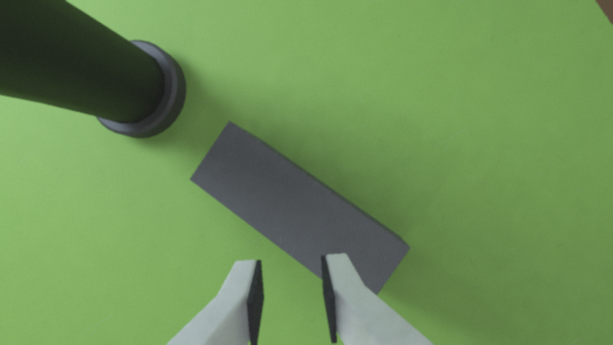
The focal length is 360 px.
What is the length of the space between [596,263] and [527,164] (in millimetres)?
89

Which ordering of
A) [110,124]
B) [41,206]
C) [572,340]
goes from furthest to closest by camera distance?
1. [41,206]
2. [110,124]
3. [572,340]

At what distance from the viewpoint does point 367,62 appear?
319mm

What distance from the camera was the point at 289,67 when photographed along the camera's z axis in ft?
1.083

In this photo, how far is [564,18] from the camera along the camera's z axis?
0.295m

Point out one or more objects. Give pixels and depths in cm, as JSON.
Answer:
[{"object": "block", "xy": [296, 208], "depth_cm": 24.1}]

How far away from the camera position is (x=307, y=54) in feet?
1.077

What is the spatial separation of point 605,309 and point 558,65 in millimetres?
192

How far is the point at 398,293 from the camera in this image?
0.986 ft

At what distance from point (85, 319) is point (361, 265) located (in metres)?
0.281

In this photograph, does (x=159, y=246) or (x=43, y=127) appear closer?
(x=159, y=246)

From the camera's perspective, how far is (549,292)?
0.283 m

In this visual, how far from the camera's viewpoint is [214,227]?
0.331 m

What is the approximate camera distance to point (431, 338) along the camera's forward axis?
0.294m

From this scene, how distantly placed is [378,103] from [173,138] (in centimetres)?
19.2

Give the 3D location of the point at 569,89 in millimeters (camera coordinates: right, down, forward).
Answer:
(210, -66, 291)

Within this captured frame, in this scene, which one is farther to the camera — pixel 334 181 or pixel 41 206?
pixel 41 206

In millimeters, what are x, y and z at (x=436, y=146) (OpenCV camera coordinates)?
(109, -22, 304)
